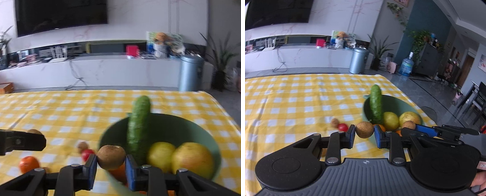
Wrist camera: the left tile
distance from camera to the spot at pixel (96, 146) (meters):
0.366
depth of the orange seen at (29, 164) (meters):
0.269
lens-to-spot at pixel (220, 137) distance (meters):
0.378
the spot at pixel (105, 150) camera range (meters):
0.135
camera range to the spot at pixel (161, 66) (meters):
1.775
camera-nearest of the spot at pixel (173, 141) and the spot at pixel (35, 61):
spot at pixel (173, 141)
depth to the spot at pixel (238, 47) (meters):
1.812
